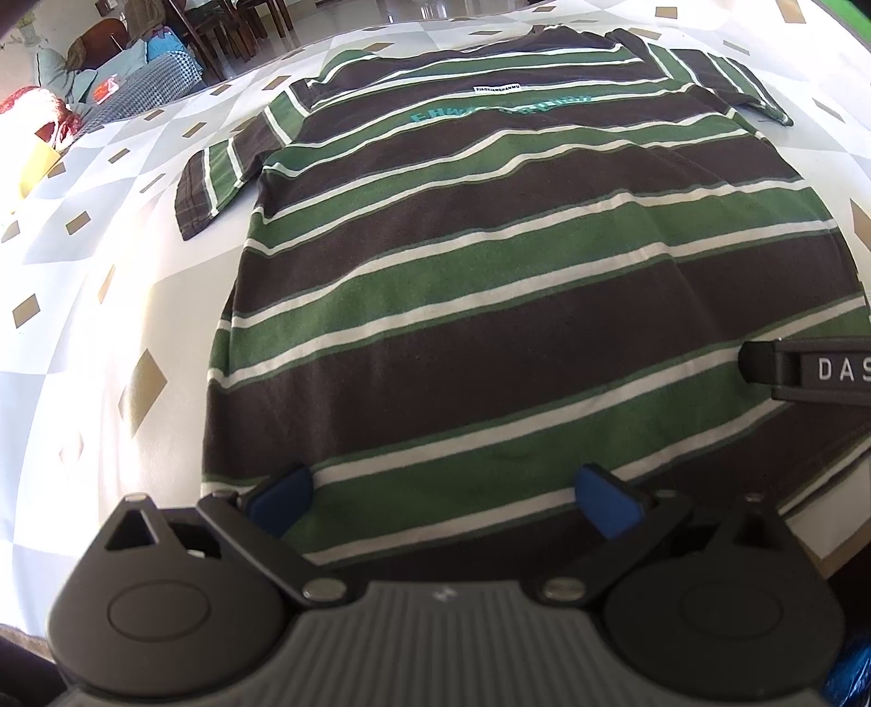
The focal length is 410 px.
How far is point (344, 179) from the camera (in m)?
0.234
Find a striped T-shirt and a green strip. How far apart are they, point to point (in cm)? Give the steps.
Striped T-shirt: at (512, 261), depth ≈ 16.9 cm
Green strip: at (539, 462), depth ≈ 13.6 cm
Gap in the image plane ≈ 8.0 cm
Depth gap = 16.9 − 13.6 = 3.3 cm
Straight-line distance = √(gap in the image plane² + depth gap²) = √(8.0² + 3.3²) = 8.7 cm
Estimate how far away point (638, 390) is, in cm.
13.7
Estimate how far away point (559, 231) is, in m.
0.172
